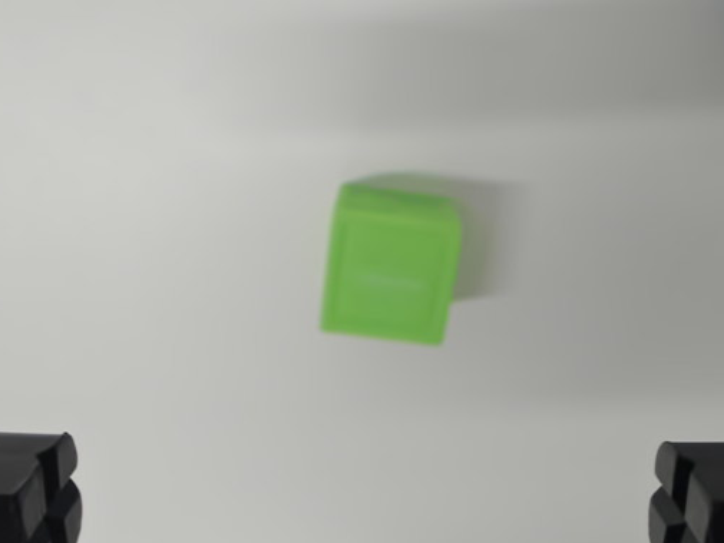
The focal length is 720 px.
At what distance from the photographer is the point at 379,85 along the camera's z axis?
33.1 centimetres

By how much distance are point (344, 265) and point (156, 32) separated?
5.40 inches

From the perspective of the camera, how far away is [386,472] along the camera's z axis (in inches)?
15.31

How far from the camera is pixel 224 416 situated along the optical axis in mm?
382

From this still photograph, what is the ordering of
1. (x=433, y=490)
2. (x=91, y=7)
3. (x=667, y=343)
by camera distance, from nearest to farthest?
(x=91, y=7) → (x=667, y=343) → (x=433, y=490)

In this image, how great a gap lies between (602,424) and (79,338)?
27.1 cm

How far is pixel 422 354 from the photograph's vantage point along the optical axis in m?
0.37

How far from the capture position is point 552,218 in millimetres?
346

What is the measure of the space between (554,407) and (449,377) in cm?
5.7

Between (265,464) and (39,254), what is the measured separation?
157 millimetres

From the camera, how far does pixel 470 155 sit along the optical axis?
1.111ft

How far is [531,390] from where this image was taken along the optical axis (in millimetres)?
372

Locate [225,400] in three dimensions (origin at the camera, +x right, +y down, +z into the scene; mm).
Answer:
(-70, 67, 379)

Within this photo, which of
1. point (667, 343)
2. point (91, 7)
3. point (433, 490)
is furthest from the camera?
point (433, 490)

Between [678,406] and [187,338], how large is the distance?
0.25 m

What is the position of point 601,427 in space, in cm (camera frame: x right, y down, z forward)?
(12.5, 8.1, 37.7)

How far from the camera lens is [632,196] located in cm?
34.1

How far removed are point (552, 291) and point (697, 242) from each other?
7.2 cm

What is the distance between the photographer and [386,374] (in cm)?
37.2

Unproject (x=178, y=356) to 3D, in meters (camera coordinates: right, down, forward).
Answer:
(-0.093, 0.043, 0.373)

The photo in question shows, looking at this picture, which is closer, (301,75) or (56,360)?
(301,75)

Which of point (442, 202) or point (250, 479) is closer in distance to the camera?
point (442, 202)

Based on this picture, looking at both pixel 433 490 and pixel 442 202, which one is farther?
pixel 433 490
